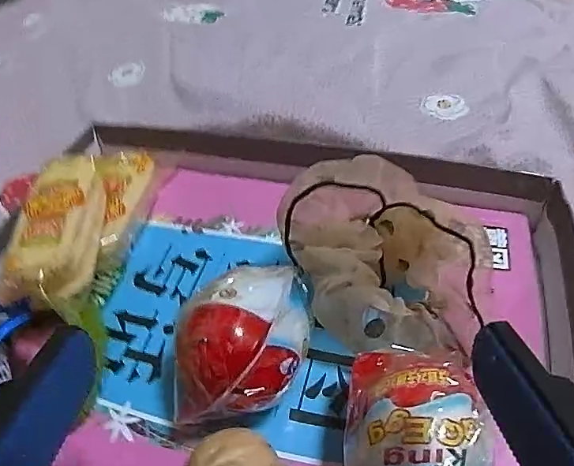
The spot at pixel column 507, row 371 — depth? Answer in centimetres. That's 9.4 centimetres.
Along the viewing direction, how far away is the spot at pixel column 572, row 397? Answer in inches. Approximately 3.1 inches.
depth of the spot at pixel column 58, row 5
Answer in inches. The depth is 22.2 inches.
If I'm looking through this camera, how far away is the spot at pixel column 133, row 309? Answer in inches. It's roughly 9.4 inches from the lens.
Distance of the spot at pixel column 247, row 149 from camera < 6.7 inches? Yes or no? No.
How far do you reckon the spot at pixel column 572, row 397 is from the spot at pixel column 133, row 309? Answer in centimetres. I get 20.9 centimetres.
